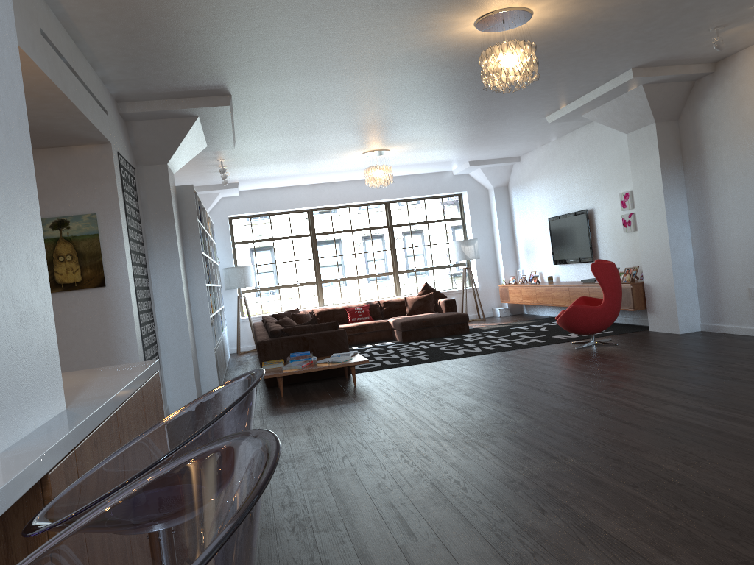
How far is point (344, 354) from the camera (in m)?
7.47
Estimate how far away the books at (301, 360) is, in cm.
745.7
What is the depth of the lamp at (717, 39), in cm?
589.2
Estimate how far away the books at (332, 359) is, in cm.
711.7
